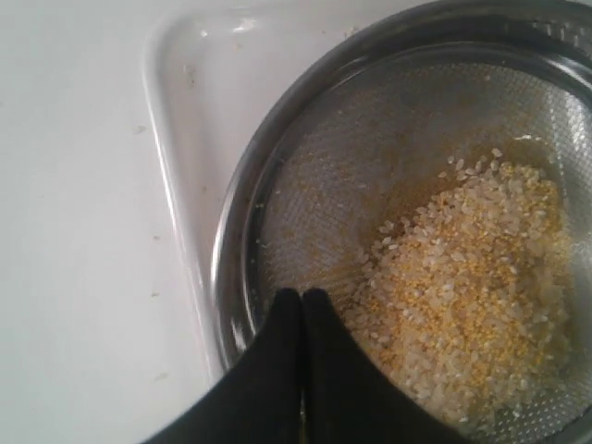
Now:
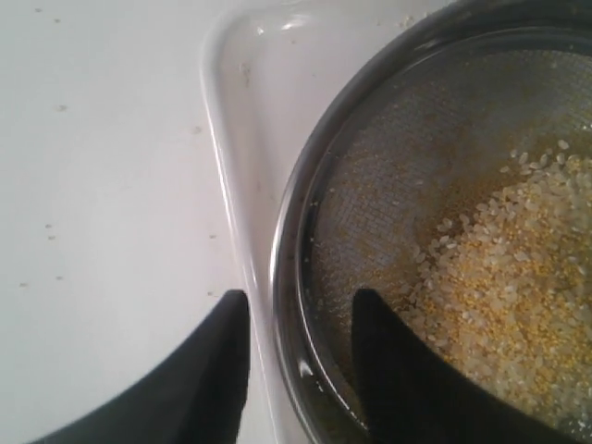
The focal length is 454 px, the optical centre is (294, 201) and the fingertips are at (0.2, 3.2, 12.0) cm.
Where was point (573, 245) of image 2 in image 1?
[506, 246]
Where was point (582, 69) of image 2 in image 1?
[513, 83]
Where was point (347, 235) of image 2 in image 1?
[293, 236]
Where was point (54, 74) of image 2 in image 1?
out of view
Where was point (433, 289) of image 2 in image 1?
[376, 288]
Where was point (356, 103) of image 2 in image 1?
[301, 108]
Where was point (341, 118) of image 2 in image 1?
[286, 122]
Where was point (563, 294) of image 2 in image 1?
[496, 292]
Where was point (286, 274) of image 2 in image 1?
[230, 273]
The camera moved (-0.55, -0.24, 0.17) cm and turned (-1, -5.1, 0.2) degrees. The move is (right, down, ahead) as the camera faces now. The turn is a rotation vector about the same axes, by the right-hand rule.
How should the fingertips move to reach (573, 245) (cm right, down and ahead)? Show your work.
Match in image 1: (506, 246)
Lens distortion: small
With the camera's turn undone = (506, 246) rotated by (1, 5.1, -0.2) degrees = (557, 239)
Parallax in x = 557 − 573 = -16 px
Pixels from centre = 557 − 294 = 263 px
Depth = (focal length × move right − pixels from centre × move ahead) / parallax = (454 × (-0.55) − 263 × 0.17) / (-16) = (-249.7 − 44.71) / (-16) = -294.41 / (-16) = 18.4 cm
Right of the camera = (x − centre x) × depth / focal length = (573 − 294) × 18.4 / 454 = 11.3 cm
Down from the camera = (y − centre y) × depth / focal length = (245 − 201) × 18.4 / 454 = 1.8 cm
From the fingertips = (right, down, depth) − fingertips = (11.3, 1.8, 18.4) − (0.2, 3.2, 12.0) = (11.1, -1.4, 6.4) cm
Between the fingers? no
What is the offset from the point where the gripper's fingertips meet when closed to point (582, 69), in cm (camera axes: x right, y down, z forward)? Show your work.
Match in image 1: (513, 83)
Lens distortion: small
With the camera's turn undone = (513, 83) rotated by (1, 5.1, -0.2) degrees = (566, 68)
Parallax in x = 566 − 582 = -16 px
Pixels from centre = 566 − 294 = 272 px
Depth = (focal length × move right − pixels from centre × move ahead) / parallax = (454 × (-0.55) − 272 × 0.17) / (-16) = (-249.7 − 46.24) / (-16) = -295.94 / (-16) = 18.5 cm
Right of the camera ≈ 11.6 cm
Down from the camera ≈ -5.3 cm
From the fingertips = (right, down, depth) − fingertips = (11.6, -5.3, 18.5) − (0.2, 3.2, 12.0) = (11.4, -8.5, 6.5) cm
Between the fingers? no
